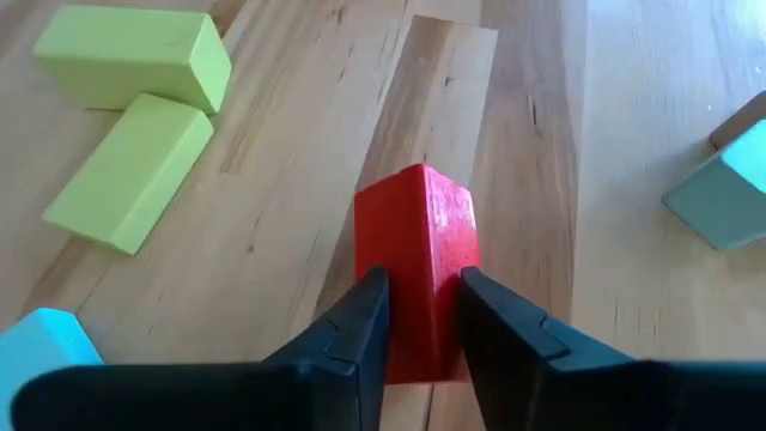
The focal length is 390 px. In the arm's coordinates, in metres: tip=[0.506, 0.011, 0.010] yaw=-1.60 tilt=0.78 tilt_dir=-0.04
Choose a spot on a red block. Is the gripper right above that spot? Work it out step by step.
Red block: at (419, 256)
Where the gripper would land: (427, 282)
Error right in the picture ≈ -0.004 m
Error up in the picture ≈ 0.002 m
Picture right, in the arm's axes = (cos(yaw), sin(yaw)) = (cos(-1.60), sin(-1.60)) = (-0.029, -1.000)
Picture up, in the arm's axes = (-sin(yaw), cos(yaw)) = (1.000, -0.029)
Move = error right × picture right + error up × picture up = -0.004 × (-0.029, -1.000) + 0.002 × (1.000, -0.029) = (0.002, 0.004) m
New position = tip + move = (0.506, 0.011) + (0.002, 0.004) = (0.508, 0.015) m
Length of the move = √(0.002² + 0.004²) = 0.004 m
Lined up (within 0.02 m)? 0.004 < 0.02, so yes
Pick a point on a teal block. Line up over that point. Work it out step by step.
Teal block: at (724, 198)
Where the gripper would land: (427, 282)
Error right in the picture ≈ 0.091 m
Error up in the picture ≈ 0.026 m
Picture right, in the arm's axes = (cos(yaw), sin(yaw)) = (cos(-1.60), sin(-1.60)) = (-0.029, -1.000)
Picture up, in the arm's axes = (-sin(yaw), cos(yaw)) = (1.000, -0.029)
Move = error right × picture right + error up × picture up = 0.091 × (-0.029, -1.000) + 0.026 × (1.000, -0.029) = (0.023, -0.092) m
New position = tip + move = (0.506, 0.011) + (0.023, -0.092) = (0.529, -0.081) m
Length of the move = √(0.023² + (-0.092)²) = 0.095 m
Lined up before the move (within 0.02 m)? 0.095 ≥ 0.02, so no
